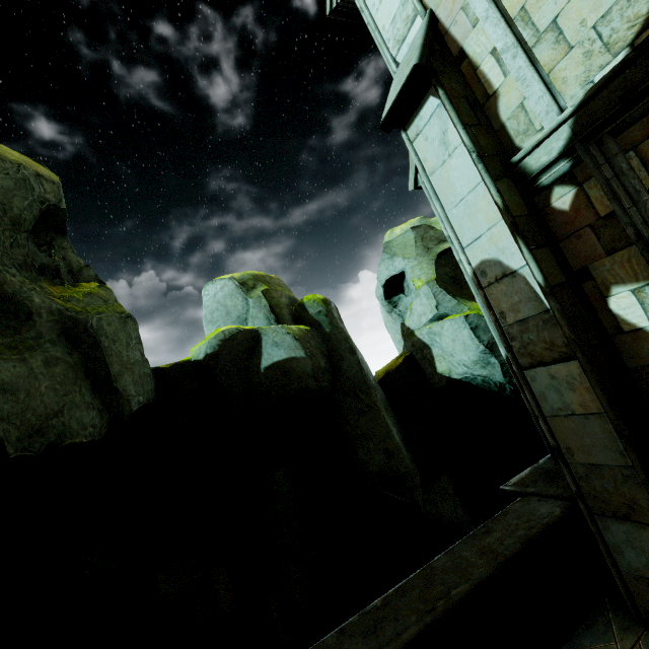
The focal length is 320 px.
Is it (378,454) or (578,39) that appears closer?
(578,39)

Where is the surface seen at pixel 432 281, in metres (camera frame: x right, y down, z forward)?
(2.59, -1.03, 7.78)

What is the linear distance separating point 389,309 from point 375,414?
410 cm

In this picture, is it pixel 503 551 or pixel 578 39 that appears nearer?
pixel 578 39

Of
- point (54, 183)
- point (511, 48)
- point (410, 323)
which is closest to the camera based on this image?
point (511, 48)

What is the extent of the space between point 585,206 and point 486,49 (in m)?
2.27

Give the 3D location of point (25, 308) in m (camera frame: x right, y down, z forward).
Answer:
(-3.52, -0.19, 3.82)

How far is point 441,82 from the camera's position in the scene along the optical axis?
13.0 ft

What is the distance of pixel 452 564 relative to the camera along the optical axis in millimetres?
3742

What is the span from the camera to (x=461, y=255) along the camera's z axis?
13.8 feet

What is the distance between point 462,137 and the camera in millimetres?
3816

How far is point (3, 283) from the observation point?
366cm

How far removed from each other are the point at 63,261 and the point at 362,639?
6.50 metres

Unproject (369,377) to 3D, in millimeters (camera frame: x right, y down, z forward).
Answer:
(1023, 1207, 7359)

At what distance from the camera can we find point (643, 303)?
3150 millimetres

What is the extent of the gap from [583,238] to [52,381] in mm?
6153

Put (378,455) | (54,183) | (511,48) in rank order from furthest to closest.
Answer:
(378,455), (54,183), (511,48)

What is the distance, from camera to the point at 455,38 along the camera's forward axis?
418 centimetres

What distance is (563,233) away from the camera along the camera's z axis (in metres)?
3.62

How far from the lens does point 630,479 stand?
10.3 ft

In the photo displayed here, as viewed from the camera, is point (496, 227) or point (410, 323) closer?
point (496, 227)

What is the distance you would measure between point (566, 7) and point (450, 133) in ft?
4.48

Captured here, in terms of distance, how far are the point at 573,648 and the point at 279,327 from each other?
5740 millimetres
